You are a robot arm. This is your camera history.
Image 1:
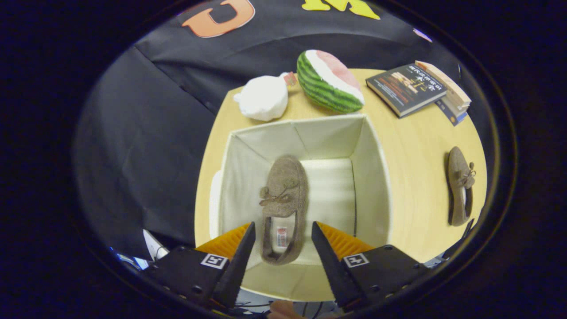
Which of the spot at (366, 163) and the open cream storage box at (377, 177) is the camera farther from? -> Farther: the spot at (366, 163)
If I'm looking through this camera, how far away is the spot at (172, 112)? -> It's roughly 521mm from the lens.
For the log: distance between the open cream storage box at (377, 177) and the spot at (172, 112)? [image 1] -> Straight line: 874mm.
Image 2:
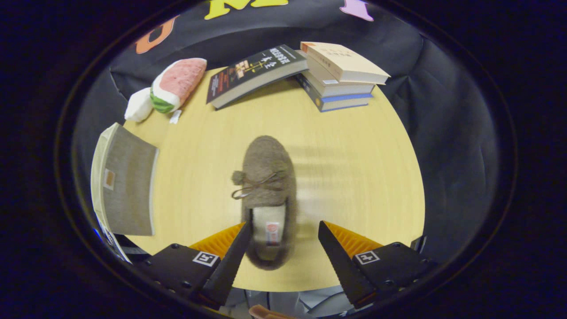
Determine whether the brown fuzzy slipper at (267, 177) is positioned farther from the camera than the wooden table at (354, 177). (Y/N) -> N.
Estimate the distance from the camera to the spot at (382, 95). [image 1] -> Maybe 295mm.
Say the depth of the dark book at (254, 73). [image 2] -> Depth: 266mm.
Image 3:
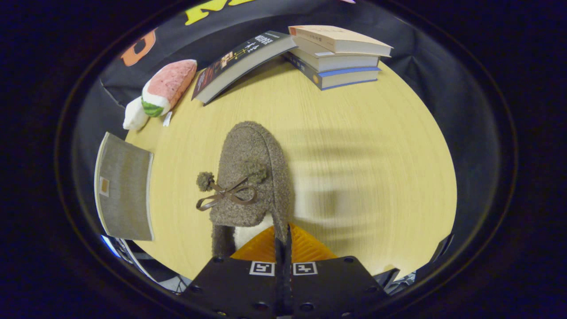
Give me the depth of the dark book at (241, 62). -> The dark book at (241, 62) sits about 202mm away.
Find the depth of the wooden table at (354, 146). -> 200mm or so.
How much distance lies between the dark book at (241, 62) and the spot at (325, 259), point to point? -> Roughly 346mm in a straight line.
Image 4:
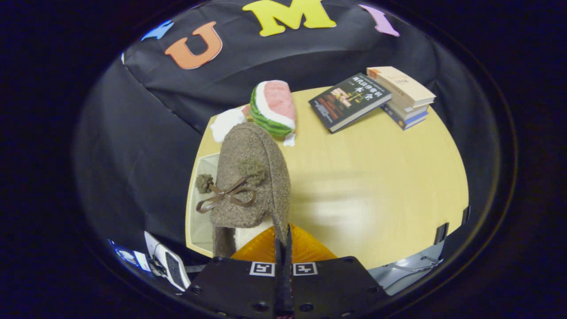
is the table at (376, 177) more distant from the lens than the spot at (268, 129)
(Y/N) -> N.
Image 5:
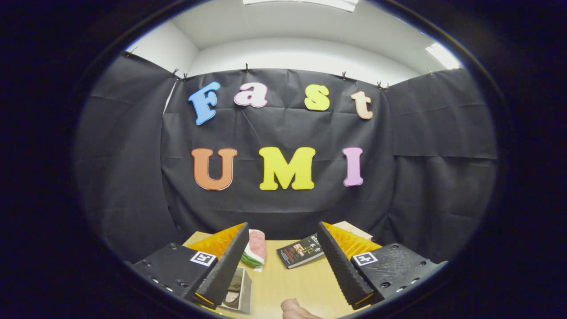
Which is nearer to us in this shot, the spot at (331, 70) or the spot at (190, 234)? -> The spot at (190, 234), I think.
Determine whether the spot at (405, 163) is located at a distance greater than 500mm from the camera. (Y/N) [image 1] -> N.
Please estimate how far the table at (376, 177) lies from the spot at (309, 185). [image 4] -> Approximately 196mm.
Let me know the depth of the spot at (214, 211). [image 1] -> Roughly 334mm.
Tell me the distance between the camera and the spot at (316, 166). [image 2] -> It's roughly 274mm from the lens.
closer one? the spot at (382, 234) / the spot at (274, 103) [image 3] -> the spot at (382, 234)
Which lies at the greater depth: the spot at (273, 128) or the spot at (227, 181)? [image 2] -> The spot at (273, 128) is deeper.
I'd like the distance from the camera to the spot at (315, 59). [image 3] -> 182mm.
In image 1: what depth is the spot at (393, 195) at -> It's 234mm away.
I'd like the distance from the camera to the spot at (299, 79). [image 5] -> It's roughly 922mm from the lens.
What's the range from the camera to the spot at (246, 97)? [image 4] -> The depth is 715mm.
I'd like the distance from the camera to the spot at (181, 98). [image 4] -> Around 610mm.
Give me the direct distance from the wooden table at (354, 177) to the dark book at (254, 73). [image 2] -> Around 348mm.
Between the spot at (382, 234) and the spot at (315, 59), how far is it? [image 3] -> 341mm or so.
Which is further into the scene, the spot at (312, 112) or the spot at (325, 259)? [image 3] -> That would be the spot at (312, 112).
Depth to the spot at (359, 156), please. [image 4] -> 388mm or so.
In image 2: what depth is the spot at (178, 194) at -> Its depth is about 237mm.
